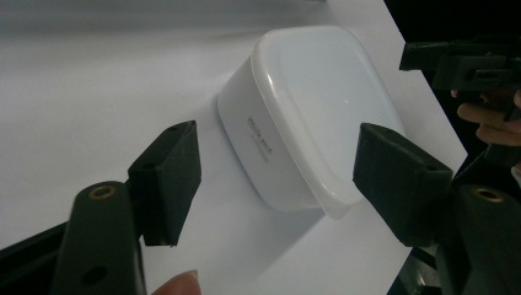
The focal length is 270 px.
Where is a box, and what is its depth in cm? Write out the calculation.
Position in the image: (307, 111)
Endpoints: (263, 36), (356, 202)
Apparent size = sqrt((356 - 263)**2 + (202 - 36)**2) = 190 px
Physical size ~ 10.6 cm
Depth = focal length * physical size / apparent size = 270 * 10.6 / 190 = 15.1 cm
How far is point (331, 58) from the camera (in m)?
0.182
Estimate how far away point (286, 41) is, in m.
0.158
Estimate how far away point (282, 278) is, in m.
0.182
